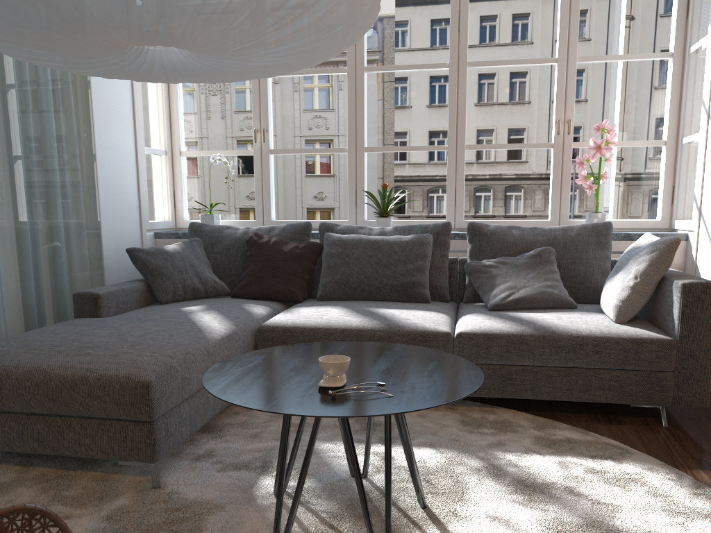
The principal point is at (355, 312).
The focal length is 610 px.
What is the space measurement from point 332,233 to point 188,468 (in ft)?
6.03

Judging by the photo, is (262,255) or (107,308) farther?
(262,255)

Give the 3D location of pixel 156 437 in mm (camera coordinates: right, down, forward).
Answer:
(-684, 430, 2113)

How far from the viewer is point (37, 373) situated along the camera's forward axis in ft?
7.03

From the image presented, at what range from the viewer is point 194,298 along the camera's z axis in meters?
3.60

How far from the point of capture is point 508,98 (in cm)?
5449

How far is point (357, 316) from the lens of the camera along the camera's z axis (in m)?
3.06

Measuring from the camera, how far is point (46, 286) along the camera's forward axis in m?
3.23

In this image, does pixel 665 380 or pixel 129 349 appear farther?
pixel 665 380

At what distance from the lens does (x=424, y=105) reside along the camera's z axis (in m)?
57.4

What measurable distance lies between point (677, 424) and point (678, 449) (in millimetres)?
323

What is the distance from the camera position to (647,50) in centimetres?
4710

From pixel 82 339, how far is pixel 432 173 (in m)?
57.8

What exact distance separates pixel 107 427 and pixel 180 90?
4088cm

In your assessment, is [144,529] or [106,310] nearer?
[144,529]

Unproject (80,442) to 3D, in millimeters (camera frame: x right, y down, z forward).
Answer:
(-961, 453, 2144)

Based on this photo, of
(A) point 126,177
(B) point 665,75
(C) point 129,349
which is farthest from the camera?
(B) point 665,75

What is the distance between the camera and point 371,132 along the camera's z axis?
58462mm

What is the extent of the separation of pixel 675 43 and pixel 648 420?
96.7 inches

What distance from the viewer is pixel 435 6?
55.3 meters

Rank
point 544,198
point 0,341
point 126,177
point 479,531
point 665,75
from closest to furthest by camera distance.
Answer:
1. point 479,531
2. point 0,341
3. point 126,177
4. point 665,75
5. point 544,198

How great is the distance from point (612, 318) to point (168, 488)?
6.84 ft

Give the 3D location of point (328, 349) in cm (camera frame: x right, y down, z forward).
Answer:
(-10, 13, 217)
